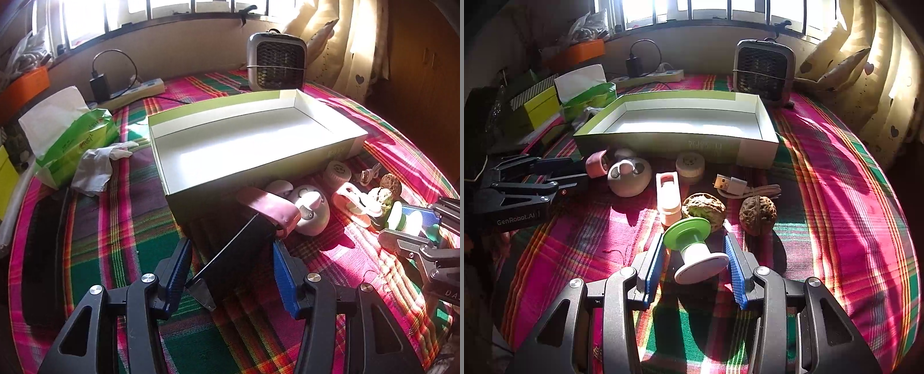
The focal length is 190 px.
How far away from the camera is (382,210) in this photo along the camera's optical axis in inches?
5.07

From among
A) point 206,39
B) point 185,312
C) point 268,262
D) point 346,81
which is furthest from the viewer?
point 346,81

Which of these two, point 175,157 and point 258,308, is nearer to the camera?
point 258,308

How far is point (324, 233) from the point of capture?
0.134 m

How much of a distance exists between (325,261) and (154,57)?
63.6 centimetres

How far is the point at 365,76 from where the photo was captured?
2.002 ft

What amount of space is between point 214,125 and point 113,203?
0.163 metres

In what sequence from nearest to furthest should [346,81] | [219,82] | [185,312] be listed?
[185,312]
[219,82]
[346,81]

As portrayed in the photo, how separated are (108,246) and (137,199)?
0.172 feet

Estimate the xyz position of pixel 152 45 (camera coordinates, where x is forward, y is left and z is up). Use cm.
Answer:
(41.2, 23.4, 43.5)

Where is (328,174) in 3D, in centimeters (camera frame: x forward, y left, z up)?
(16.1, -9.6, 1.3)

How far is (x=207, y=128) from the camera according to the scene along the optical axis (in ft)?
0.784

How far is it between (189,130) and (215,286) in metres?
0.201

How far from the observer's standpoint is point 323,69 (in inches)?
24.51

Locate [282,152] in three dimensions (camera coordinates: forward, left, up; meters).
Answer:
(0.202, -0.059, 0.039)

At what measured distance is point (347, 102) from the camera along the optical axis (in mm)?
362

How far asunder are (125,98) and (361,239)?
18.91 inches

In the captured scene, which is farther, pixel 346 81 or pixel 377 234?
pixel 346 81

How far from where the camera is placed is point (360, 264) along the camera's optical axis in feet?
0.368

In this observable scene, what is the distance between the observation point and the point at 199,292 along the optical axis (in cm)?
8.6

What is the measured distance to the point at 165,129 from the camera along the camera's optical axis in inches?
8.94

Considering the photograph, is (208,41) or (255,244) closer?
(255,244)

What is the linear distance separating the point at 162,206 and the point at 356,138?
21.9 centimetres
